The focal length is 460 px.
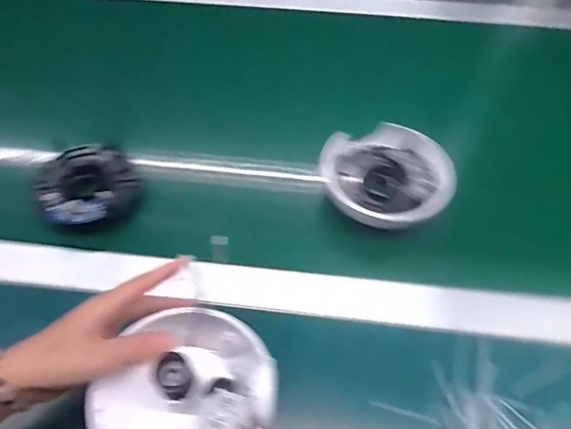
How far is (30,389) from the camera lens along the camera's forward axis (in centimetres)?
28.1

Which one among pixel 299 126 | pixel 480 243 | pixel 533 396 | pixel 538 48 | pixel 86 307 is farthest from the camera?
pixel 299 126

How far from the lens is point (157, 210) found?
489 millimetres

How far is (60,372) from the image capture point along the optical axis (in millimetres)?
288

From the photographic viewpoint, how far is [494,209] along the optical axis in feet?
2.476

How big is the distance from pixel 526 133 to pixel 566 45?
124 mm

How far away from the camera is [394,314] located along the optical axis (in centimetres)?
43.0

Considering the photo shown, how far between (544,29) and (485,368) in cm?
51.8

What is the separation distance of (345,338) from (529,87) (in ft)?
1.726

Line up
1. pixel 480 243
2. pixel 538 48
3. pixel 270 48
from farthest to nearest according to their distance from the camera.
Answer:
1. pixel 270 48
2. pixel 480 243
3. pixel 538 48

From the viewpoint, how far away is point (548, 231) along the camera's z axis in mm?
721

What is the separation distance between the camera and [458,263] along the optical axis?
77.0 cm

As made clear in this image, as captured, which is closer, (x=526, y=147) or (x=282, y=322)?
(x=282, y=322)

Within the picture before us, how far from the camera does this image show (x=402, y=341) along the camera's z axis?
396mm

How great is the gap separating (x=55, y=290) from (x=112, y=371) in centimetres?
17.4

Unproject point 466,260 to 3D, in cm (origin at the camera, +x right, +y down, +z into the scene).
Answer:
(29.7, 7.7, 76.8)

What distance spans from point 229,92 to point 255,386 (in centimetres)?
68.5

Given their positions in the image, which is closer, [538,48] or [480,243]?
[538,48]

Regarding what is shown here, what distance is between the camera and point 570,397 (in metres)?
0.376

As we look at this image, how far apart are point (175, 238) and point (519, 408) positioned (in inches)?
14.38

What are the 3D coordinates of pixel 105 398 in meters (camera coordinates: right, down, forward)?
(-0.120, 0.123, 0.297)

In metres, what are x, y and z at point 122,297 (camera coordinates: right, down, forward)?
(-0.120, 0.061, 0.331)

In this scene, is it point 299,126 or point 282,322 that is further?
point 299,126
